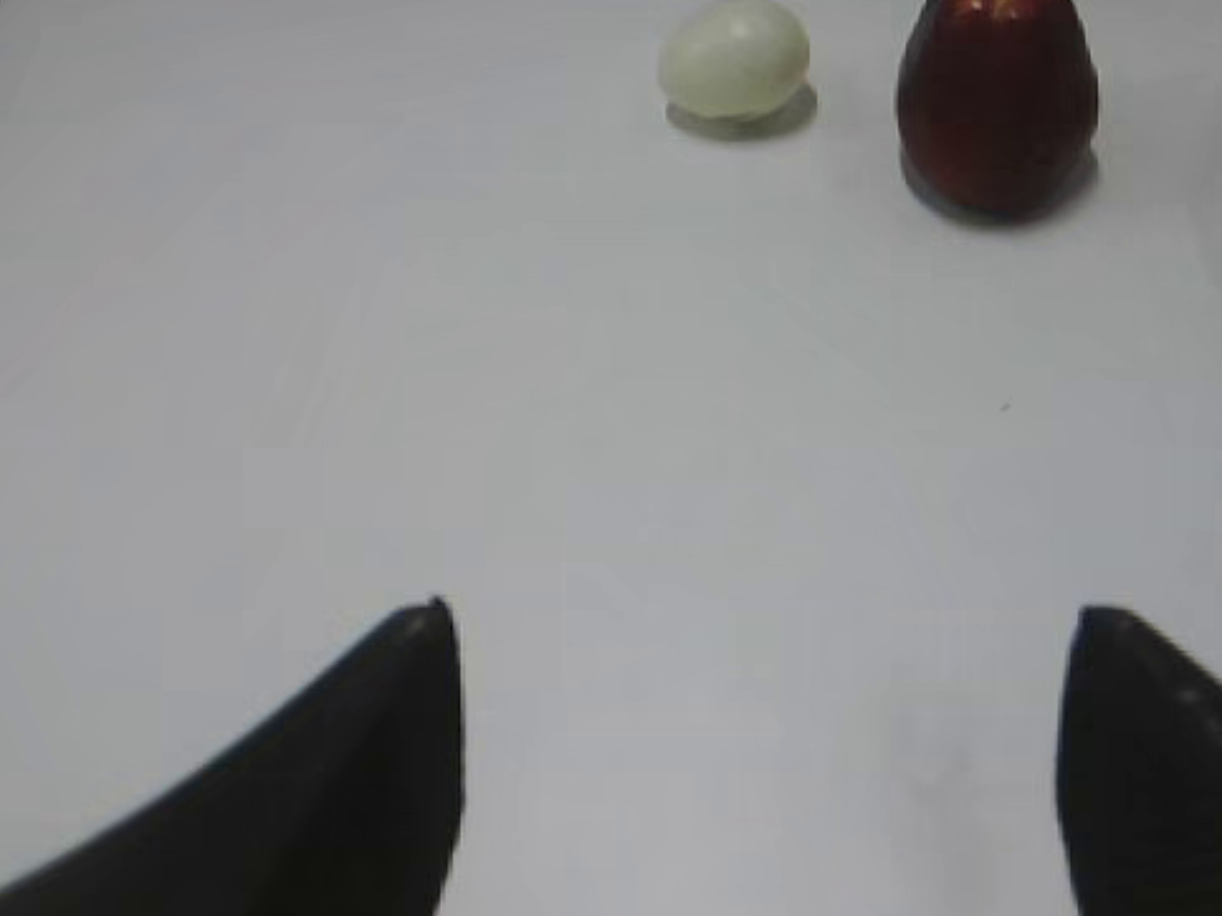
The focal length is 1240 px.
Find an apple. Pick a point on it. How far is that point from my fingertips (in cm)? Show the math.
Where the fingertips would meet: at (752, 694), depth ≈ 12.0 cm
Apple: at (995, 79), depth ≈ 38.2 cm
Forward = object depth - fingertip depth = 38.2 - 12.0 = 26.2 cm
Right of the fingertips ≈ 7.9 cm
Down from the fingertips ≈ -11.9 cm
Distance = √(forward² + right² + down²) = √(26.2² + 7.9² + (-11.9)²) = 29.8 cm
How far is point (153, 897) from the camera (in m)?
0.07
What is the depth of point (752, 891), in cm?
28.2
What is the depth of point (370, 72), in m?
0.51
